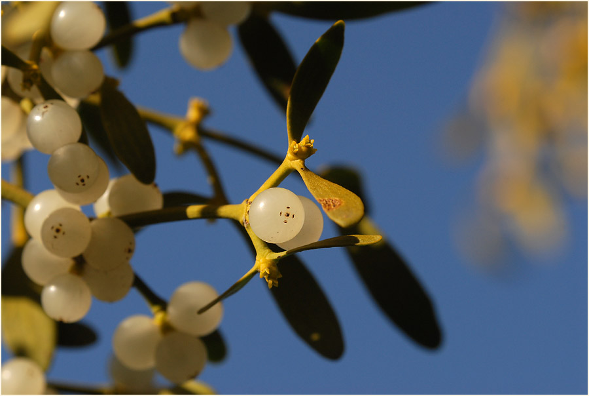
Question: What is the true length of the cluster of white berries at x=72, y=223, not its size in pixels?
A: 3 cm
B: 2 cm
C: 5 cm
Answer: A

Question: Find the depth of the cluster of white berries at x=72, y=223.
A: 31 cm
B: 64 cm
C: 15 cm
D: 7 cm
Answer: C

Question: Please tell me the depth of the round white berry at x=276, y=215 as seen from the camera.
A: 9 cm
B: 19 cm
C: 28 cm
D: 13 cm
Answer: D

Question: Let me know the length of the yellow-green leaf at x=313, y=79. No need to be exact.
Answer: 2 cm

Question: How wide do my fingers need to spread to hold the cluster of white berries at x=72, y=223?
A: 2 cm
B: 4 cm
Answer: A

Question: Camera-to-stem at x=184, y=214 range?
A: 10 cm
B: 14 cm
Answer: B

